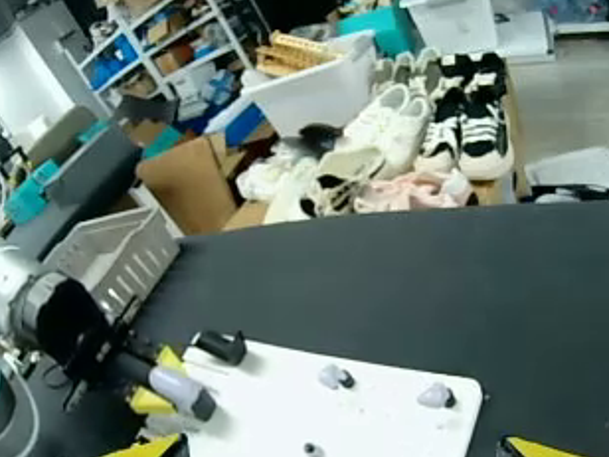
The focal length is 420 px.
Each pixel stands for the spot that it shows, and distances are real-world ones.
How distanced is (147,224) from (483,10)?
1.182 meters

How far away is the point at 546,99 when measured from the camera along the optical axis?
1906 millimetres

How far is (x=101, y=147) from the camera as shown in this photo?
1425 mm

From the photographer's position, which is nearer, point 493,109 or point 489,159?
point 489,159

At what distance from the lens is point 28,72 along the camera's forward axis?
3926 mm

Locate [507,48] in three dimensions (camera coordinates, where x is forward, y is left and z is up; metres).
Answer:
(1.168, -0.639, 0.617)

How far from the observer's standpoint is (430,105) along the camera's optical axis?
1.035 m

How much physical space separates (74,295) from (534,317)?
37.9 centimetres

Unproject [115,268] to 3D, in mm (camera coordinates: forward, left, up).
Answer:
(525, 257, -46)

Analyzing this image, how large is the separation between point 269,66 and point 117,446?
1299 mm

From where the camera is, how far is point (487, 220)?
1.212 feet

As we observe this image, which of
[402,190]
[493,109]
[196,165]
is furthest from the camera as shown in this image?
[196,165]

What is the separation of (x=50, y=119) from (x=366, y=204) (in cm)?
480.2

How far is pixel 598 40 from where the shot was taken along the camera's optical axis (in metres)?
2.212

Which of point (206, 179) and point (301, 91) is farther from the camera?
point (206, 179)

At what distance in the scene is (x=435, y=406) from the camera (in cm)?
24.7

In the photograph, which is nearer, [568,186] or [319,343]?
[319,343]

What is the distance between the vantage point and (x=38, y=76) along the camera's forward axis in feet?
13.237

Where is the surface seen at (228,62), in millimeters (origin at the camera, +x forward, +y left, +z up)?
(3684, 731, 1577)

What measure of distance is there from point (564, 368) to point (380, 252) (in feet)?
0.700

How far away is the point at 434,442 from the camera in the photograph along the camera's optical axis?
0.761ft

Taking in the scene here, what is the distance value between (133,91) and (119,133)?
333.6 cm

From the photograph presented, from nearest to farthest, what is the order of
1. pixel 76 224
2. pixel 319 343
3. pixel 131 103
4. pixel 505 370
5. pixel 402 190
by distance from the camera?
pixel 505 370
pixel 319 343
pixel 402 190
pixel 76 224
pixel 131 103
